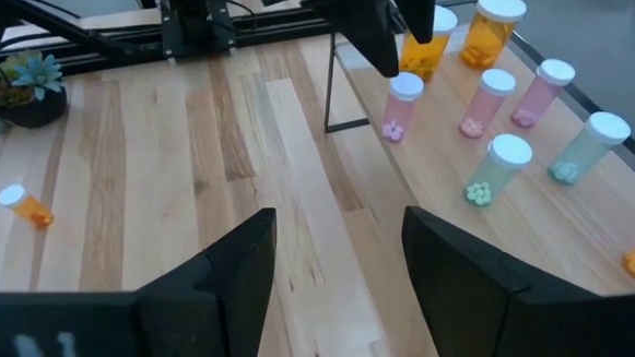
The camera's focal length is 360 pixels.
If only the right half of the picture were blacked out, would the white-capped pink bottle seen at x=554, y=78 be mostly blacked out too?

Yes.

Which of the white-capped pink bottle seen at x=554, y=78 or the white cap seen at x=501, y=7 leaves more empty space between itself and the bottom of the image?

The white cap.

Once the photo is flipped top to bottom, which side of the frame holds the white cap seen at x=501, y=7, right or left?

Right.

